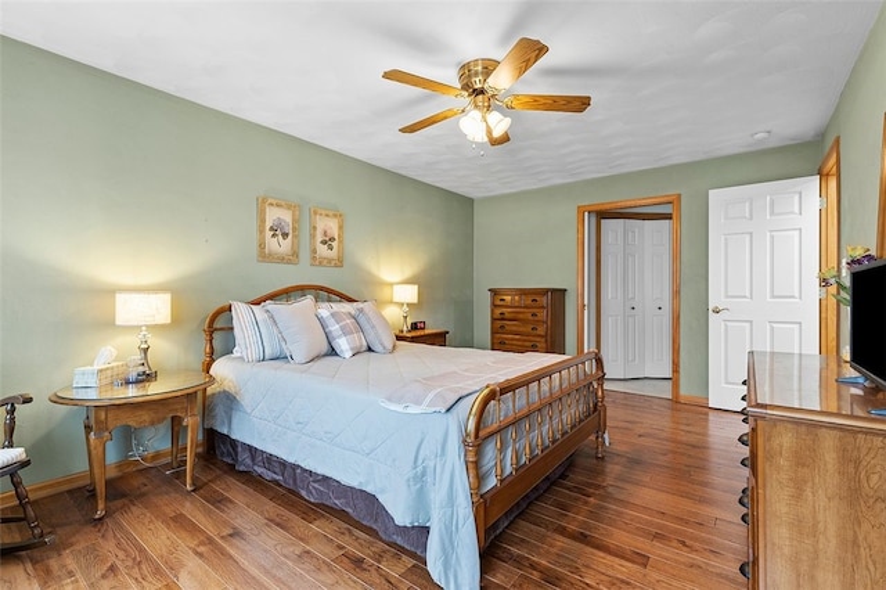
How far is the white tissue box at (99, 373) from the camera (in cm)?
226.6
